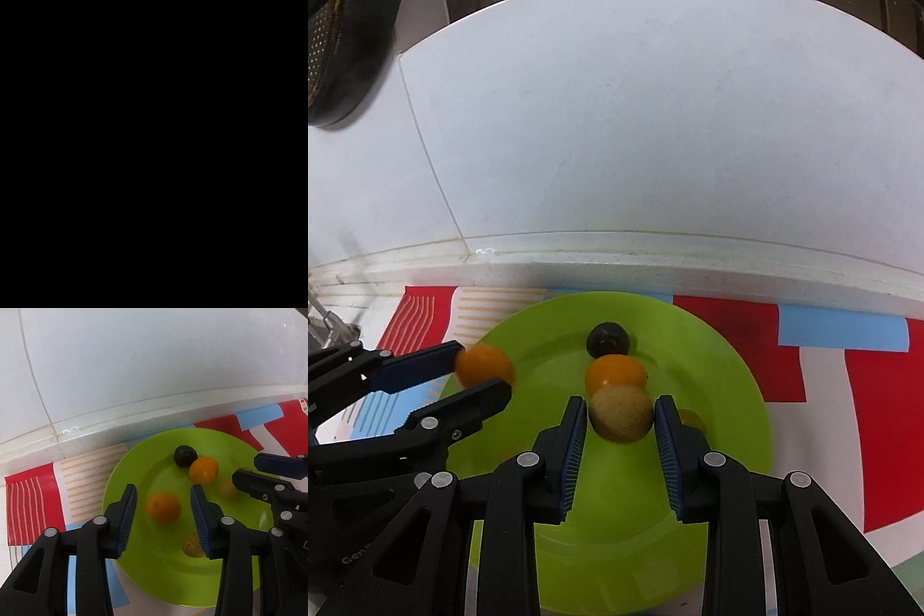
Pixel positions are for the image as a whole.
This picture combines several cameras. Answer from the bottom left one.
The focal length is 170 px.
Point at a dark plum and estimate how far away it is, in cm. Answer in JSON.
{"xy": [186, 455], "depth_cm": 19.6}
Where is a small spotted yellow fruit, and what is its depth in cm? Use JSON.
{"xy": [192, 544], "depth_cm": 13.1}
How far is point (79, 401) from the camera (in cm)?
16.8
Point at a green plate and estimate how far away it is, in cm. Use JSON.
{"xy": [138, 568], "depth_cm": 12.0}
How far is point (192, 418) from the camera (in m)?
0.246
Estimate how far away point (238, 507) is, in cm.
17.7
